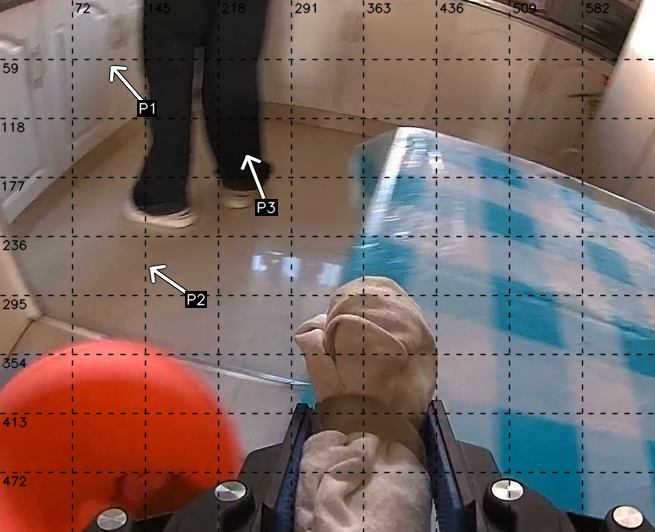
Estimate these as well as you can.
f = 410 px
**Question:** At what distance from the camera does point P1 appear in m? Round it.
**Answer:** It's roughly 1.3 m from the lens.

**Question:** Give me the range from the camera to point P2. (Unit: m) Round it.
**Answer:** The camera is 1.0 m from point P2.

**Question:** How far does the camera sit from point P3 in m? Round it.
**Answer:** It's about 1.2 m away.

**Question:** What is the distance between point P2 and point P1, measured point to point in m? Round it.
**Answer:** The distance is about 0.9 m.

